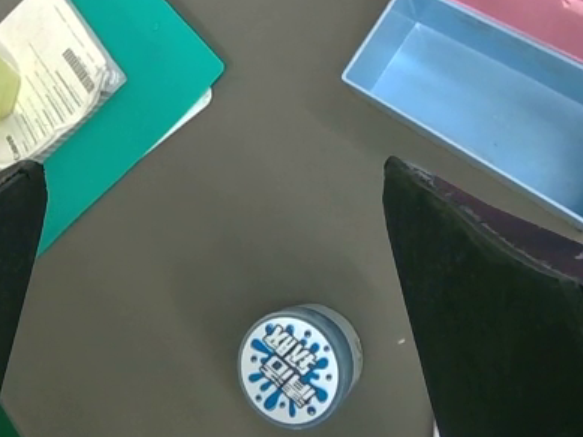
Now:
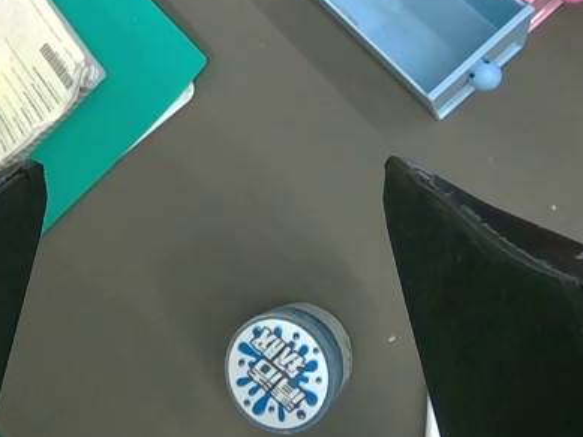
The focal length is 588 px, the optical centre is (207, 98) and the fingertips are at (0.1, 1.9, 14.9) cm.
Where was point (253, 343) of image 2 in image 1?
[266, 339]
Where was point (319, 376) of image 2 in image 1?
[330, 373]
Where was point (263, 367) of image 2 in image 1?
[274, 363]
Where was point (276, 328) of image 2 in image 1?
[288, 326]
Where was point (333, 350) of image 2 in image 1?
[343, 349]
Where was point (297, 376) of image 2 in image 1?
[308, 373]
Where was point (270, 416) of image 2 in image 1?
[281, 412]
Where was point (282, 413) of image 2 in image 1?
[293, 409]
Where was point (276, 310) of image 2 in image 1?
[288, 309]
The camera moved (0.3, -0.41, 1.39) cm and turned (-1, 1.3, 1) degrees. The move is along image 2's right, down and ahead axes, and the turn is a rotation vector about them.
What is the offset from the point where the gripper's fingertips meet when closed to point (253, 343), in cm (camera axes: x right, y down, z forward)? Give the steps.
Same point in image 1: (266, 339)
Lens distortion: small
Without the rotation = (266, 339) rotated by (1, -1.3, -1) degrees = (256, 326)
Disparity in y = 326 − 343 = -17 px
Pixels from centre = 326 − 98 = 228 px
Depth = (focal length × move down − pixels from centre × move ahead) / disparity = (588 × (-0.41) − 228 × 1.39) / (-17) = (-241.08 − 316.92) / (-17) = -558 / (-17) = 32.8 cm
Right of the camera = (x − centre x) × depth / focal length = (253 − 207) × 32.8 / 588 = 2.6 cm
Down from the camera = (y − centre y) × depth / focal length = (343 − 98) × 32.8 / 588 = 13.7 cm
Offset = (right, down, depth) − fingertips = (2.6, 13.7, 32.8) − (0.1, 1.9, 14.9) = (2.5, 11.8, 17.9) cm
Between the fingers? no
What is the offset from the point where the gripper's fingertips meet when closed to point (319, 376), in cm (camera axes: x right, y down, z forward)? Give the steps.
Same point in image 1: (330, 373)
Lens distortion: small
Without the rotation = (330, 373) rotated by (1, -1.3, -1) degrees = (320, 357)
Disparity in y = 357 − 376 = -19 px
Pixels from centre = 357 − 98 = 259 px
Depth = (focal length × move down − pixels from centre × move ahead) / disparity = (588 × (-0.41) − 259 × 1.39) / (-19) = (-241.08 − 360.01) / (-19) = -601.09 / (-19) = 31.6 cm
Right of the camera ≈ 6.1 cm
Down from the camera ≈ 15.1 cm
Offset = (right, down, depth) − fingertips = (6.1, 15.1, 31.6) − (0.1, 1.9, 14.9) = (6.0, 13.2, 16.7) cm
Between the fingers? no
